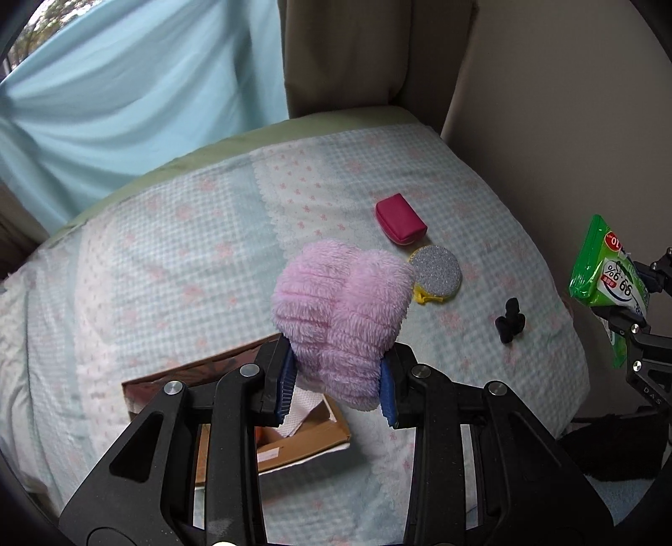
**Relative to pixel 168,421, how far back does pixel 454,203 sit? Give it in centimetres.**
49.9 cm

**distance from camera to pixel 396,325? Give it in centimetres.**
9.0 cm

**Depth of pixel 338,366 from the viewer? Give it in centimetres.**
8.7 cm

**Could you tell me how far apart pixel 299,282 and pixel 164,224 really are? Give it in centimetres.**
57.9 cm

**Distance of pixel 451,64 from the lens? Give it in centimetres.**
59.9 cm

**Of pixel 299,282 and pixel 164,224, which one is farther from the camera?**
pixel 164,224

**how far pixel 338,366 from pixel 168,421
Give it in centimetres.**
6.1 cm

